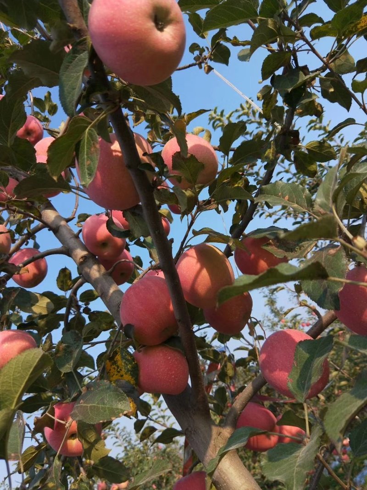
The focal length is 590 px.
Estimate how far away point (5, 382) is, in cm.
58.3
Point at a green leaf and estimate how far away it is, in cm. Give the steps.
Pixel: (272, 278)
Endpoints: (219, 292), (324, 267)
Apparent span = √((324 − 219)² + (292 − 267)²) = 108 px
Real span ≈ 8.5 cm
Depth = focal length × real span / apparent span = 590 × 8.5 / 108 = 46.4 cm
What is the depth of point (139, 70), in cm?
55.0
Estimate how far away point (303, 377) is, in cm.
66.6
